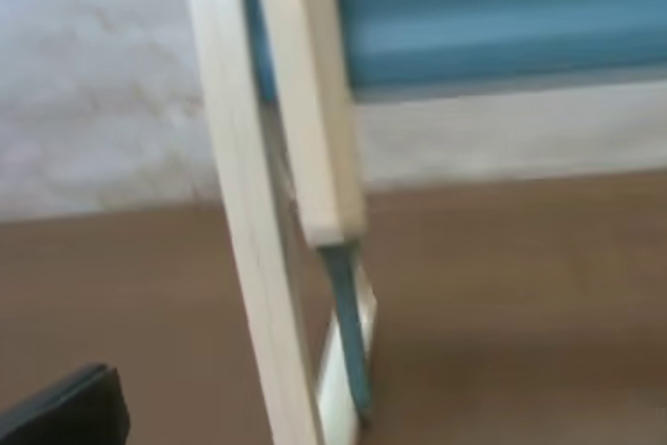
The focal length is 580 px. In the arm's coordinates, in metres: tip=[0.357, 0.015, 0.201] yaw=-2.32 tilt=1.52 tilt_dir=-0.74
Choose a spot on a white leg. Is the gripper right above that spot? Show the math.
White leg: at (245, 226)
Going straight down, the gripper lands: below the picture
Gap right in the picture ≈ -0.072 m
Gap up in the picture ≈ 0.129 m
Picture right, in the arm's axes = (cos(yaw), sin(yaw)) = (cos(-2.32), sin(-2.32)) = (-0.681, -0.732)
Picture up, in the arm's axes = (-sin(yaw), cos(yaw)) = (0.732, -0.681)
Move = gap right × picture right + gap up × picture up = -0.072 × (-0.681, -0.732) + 0.129 × (0.732, -0.681) = (0.143, -0.035) m
New position = tip + move = (0.357, 0.015) + (0.143, -0.035) = (0.500, -0.020) m
Distance to move = √(0.143² + (-0.035)²) = 0.147 m
Lined up (within 0.02 m)? 0.147 ≥ 0.02, so no
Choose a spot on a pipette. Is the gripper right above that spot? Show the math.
Pipette: at (332, 171)
Going straight down, the gripper lands: below the picture
Gap right in the picture ≈ -0.027 m
Gap up in the picture ≈ 0.106 m
Picture right, in the arm's axes = (cos(yaw), sin(yaw)) = (cos(-2.32), sin(-2.32)) = (-0.681, -0.732)
Picture up, in the arm's axes = (-sin(yaw), cos(yaw)) = (0.732, -0.681)
Move = gap right × picture right + gap up × picture up = -0.027 × (-0.681, -0.732) + 0.106 × (0.732, -0.681) = (0.096, -0.052) m
New position = tip + move = (0.357, 0.015) + (0.096, -0.052) = (0.453, -0.037) m
Distance to move = √(0.096² + (-0.052)²) = 0.109 m
Lined up (within 0.02 m)? 0.109 ≥ 0.02, so no
